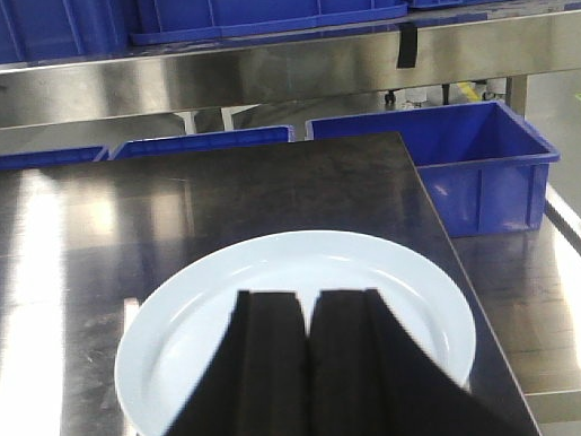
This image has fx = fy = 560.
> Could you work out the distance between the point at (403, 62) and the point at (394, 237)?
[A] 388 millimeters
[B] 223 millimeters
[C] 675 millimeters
[B] 223 millimeters
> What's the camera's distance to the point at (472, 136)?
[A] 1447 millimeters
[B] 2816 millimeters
[A] 1447 millimeters
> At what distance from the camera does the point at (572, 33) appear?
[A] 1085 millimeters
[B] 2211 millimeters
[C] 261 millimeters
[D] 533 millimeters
[D] 533 millimeters
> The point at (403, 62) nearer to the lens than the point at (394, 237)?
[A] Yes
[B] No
[B] No
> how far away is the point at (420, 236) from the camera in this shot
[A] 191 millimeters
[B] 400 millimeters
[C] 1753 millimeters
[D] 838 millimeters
[B] 400 millimeters
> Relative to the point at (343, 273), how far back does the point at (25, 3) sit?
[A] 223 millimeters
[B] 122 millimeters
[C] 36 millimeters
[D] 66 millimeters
[A] 223 millimeters
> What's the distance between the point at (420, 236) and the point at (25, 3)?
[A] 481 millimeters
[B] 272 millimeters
[A] 481 millimeters
